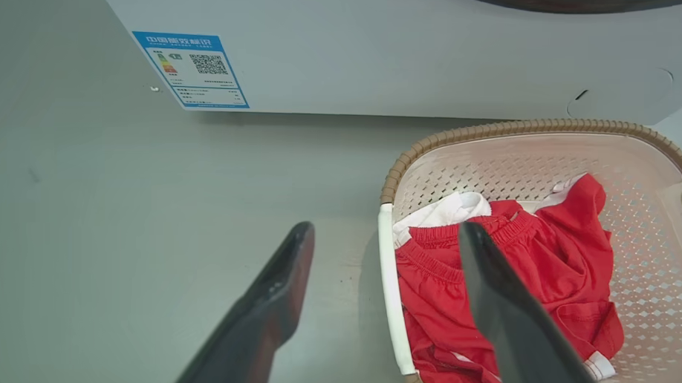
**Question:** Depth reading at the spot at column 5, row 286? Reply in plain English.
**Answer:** 38.4 cm or so.

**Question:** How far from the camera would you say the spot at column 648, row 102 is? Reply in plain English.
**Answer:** The spot at column 648, row 102 sits about 38.7 cm away.

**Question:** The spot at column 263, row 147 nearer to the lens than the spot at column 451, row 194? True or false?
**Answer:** false

